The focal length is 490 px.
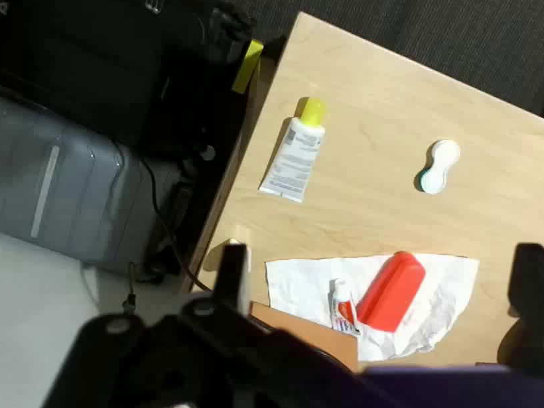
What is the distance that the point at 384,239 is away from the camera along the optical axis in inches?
24.37

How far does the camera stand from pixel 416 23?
126.8 cm

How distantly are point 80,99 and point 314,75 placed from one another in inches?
28.19

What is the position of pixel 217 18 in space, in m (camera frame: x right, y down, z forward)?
(-0.114, -0.394, 1.050)

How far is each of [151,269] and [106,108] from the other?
1.573 ft

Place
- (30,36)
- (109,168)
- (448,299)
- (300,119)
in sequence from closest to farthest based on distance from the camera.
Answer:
(300,119)
(448,299)
(30,36)
(109,168)

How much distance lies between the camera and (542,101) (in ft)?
4.470

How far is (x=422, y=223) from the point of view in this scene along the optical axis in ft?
2.011

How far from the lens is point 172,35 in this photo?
104.0 centimetres

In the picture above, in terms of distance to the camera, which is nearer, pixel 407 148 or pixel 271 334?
pixel 271 334

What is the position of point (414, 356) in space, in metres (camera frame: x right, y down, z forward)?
(0.209, 0.223, 0.699)

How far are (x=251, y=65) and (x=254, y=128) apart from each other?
0.692 m

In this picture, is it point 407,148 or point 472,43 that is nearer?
point 407,148

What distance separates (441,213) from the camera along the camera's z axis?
1.998ft

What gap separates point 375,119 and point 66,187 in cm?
88.5

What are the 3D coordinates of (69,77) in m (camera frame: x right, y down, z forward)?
(-0.431, -0.269, 1.066)

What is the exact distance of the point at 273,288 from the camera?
0.638m

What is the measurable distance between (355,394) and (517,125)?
0.585m

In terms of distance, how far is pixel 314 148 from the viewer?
0.567m

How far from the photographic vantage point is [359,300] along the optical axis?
25.85 inches

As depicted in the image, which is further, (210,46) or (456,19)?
(456,19)

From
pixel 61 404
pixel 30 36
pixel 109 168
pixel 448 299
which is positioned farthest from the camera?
pixel 109 168
